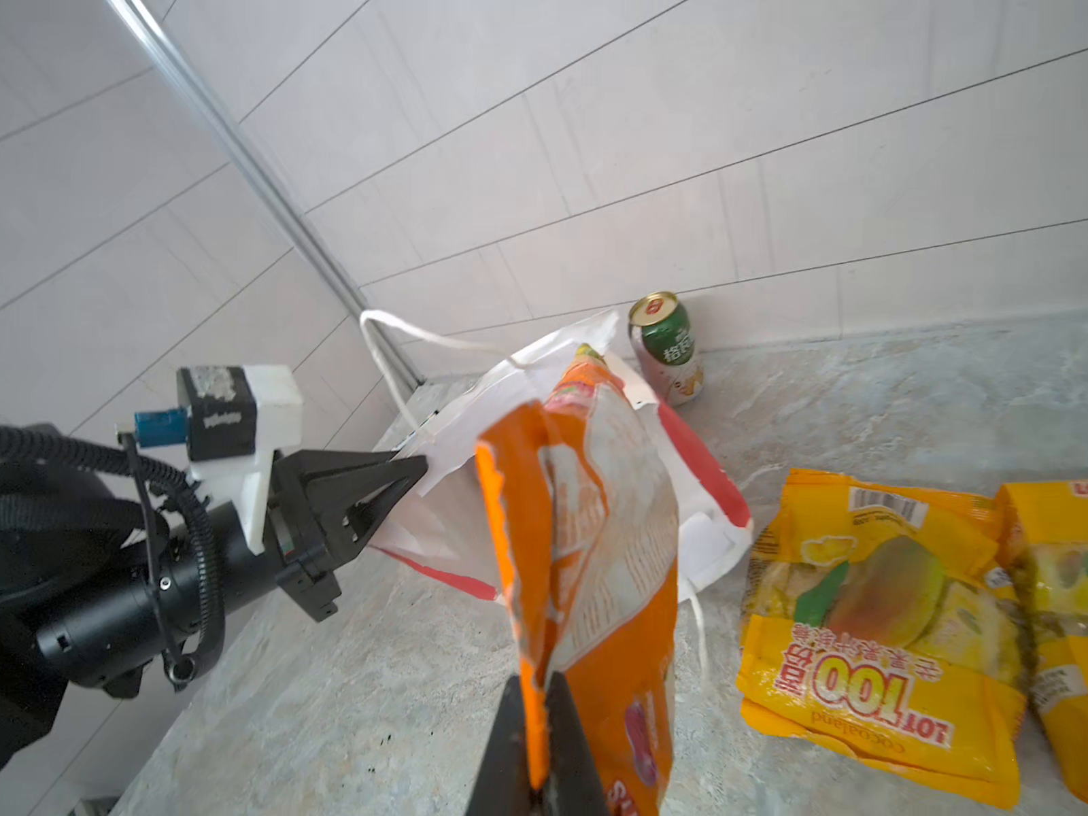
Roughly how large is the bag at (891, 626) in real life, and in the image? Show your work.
Actual size: about 17.6 cm
Edges: (870, 766), (913, 488)
Apparent size = sqrt((913 - 870)^2 + (766 - 488)^2) = 281 px
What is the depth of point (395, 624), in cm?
53.7
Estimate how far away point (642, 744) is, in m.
0.104
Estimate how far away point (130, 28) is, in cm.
59.8
